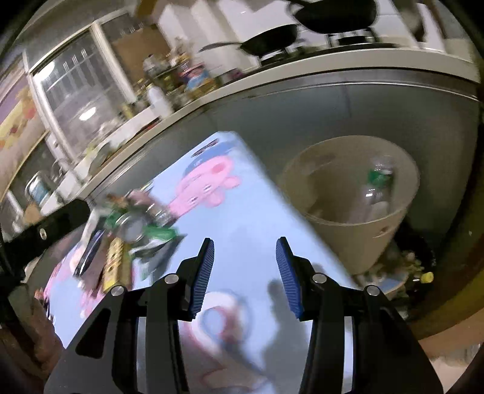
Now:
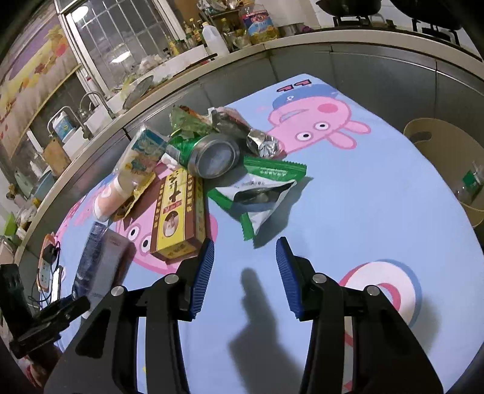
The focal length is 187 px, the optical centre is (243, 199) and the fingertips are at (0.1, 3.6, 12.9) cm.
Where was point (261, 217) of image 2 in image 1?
[148, 267]
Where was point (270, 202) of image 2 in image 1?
[153, 256]
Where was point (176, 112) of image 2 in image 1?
[106, 199]
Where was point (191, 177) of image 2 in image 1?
[122, 242]
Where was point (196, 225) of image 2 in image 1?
[123, 274]
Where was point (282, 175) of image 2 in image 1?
[164, 237]
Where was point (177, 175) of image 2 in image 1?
[115, 241]
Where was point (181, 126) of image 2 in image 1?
[112, 207]
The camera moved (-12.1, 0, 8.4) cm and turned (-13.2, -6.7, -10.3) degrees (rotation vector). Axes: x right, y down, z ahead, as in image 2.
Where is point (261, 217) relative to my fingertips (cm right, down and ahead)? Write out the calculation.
In image 1: (148, 267)
Lens distortion: too large to triangulate
Depth ≈ 14.8 cm
Right of the camera = (x - centre x) · depth / focal length = (261 - 243) · 14.8 / 187 = 1.4 cm
Down from the camera = (y - centre y) · depth / focal length = (217 - 199) · 14.8 / 187 = 1.4 cm
Offset = (right, down, depth) - fingertips = (1.4, 1.4, 14.8) - (0.1, 3.6, 12.9) = (1.3, -2.2, 1.9) cm
If I closed now, would that point be between the fingertips? no
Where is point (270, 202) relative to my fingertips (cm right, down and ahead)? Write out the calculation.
In image 1: (153, 256)
Lens distortion: too large to triangulate
Depth ≈ 15.6 cm
Right of the camera = (x - centre x) · depth / focal length = (270 - 243) · 15.6 / 187 = 2.3 cm
Down from the camera = (y - centre y) · depth / focal length = (202 - 199) · 15.6 / 187 = 0.3 cm
Offset = (right, down, depth) - fingertips = (2.3, 0.3, 15.6) - (0.1, 3.6, 12.9) = (2.2, -3.3, 2.7) cm
If I closed now, would that point be between the fingertips? no
